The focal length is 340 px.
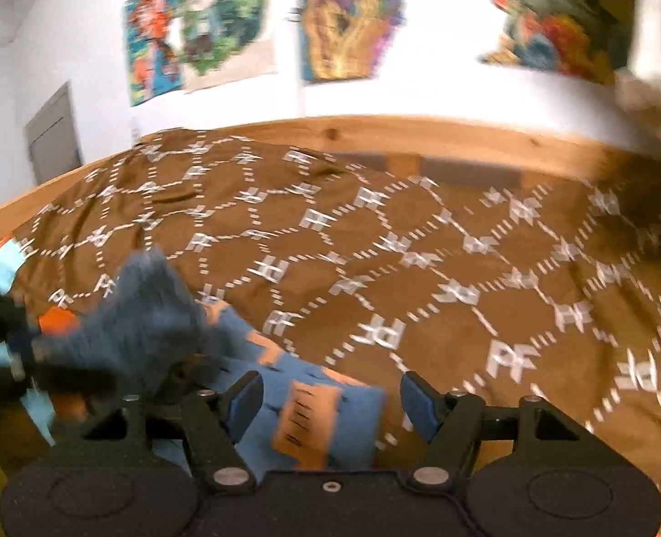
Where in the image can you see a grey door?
(53, 135)

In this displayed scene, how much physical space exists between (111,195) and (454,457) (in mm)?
512

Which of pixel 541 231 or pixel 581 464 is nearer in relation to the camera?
pixel 581 464

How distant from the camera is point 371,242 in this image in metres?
0.398

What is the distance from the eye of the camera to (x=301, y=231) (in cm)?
41.5

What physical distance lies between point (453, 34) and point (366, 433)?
51.1 centimetres

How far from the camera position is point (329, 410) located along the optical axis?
196 millimetres

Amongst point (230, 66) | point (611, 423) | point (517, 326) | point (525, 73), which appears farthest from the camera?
point (230, 66)

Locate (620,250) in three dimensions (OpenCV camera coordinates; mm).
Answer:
(276, -24, 236)

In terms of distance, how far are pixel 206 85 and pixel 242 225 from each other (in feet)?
1.374

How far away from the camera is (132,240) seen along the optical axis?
1.247 ft

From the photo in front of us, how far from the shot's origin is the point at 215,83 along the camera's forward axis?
0.604m

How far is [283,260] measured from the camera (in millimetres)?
360

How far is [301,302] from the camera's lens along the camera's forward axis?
1.062 feet

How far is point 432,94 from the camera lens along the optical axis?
0.444m

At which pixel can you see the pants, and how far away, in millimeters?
[310,411], 202 millimeters

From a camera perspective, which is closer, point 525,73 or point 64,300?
point 64,300

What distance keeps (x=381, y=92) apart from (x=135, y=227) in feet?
1.339

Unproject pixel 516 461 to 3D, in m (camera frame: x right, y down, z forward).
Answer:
(0.037, 0.038, 0.052)
